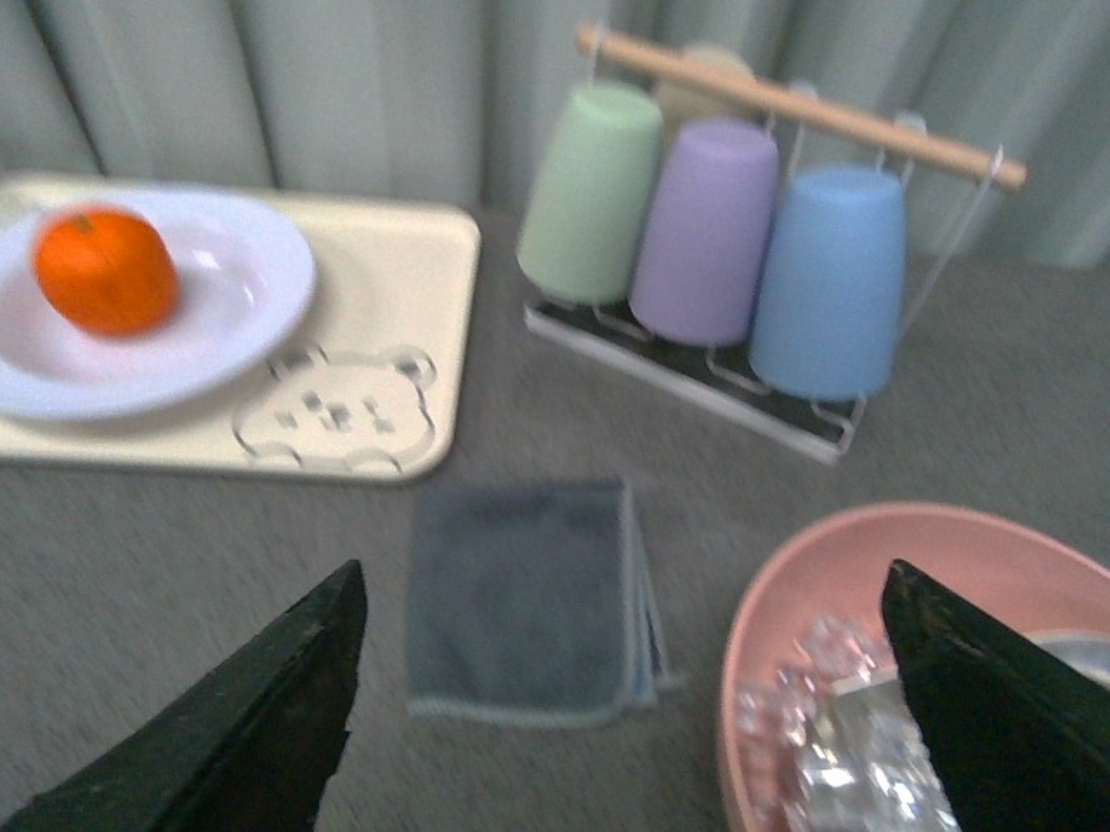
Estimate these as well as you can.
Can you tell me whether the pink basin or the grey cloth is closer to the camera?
the pink basin
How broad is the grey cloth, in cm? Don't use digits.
twelve centimetres
